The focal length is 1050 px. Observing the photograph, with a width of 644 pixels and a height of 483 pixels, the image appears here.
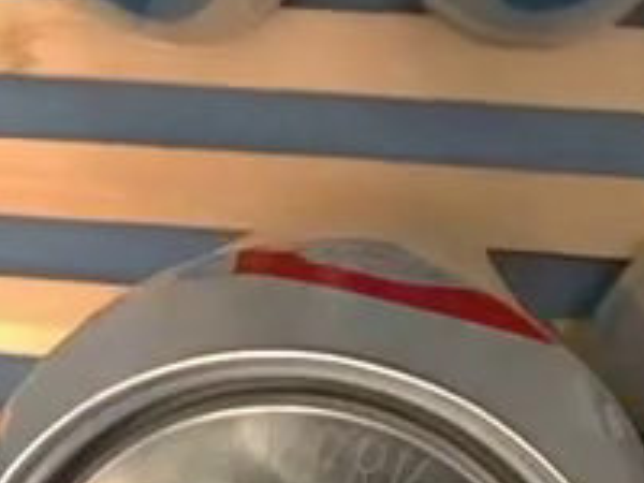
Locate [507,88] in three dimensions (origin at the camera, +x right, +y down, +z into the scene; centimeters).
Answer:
(3.3, -2.7, 19.6)

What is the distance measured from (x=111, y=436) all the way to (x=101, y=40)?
0.132 metres

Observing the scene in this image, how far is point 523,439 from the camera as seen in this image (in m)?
0.079

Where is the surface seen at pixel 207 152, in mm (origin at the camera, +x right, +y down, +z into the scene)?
(-22, -16, 197)

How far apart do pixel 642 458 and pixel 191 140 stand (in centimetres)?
12.3

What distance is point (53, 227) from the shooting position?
0.650ft

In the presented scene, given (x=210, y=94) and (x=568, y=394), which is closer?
(x=568, y=394)

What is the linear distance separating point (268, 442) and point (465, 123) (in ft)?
0.416

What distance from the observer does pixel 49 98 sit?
0.197m

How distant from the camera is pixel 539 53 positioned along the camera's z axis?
19.5cm

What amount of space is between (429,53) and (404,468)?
128 millimetres

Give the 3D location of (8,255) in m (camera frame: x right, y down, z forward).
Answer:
(-0.061, 0.003, 0.198)

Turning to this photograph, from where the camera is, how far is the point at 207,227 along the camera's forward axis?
198mm

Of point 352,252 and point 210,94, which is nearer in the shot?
point 352,252

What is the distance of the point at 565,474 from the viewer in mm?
79

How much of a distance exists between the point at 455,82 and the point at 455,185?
0.019m

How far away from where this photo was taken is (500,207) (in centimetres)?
19.6

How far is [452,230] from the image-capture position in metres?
0.197

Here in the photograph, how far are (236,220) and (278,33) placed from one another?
35 mm

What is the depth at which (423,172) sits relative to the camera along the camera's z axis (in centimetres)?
19.7
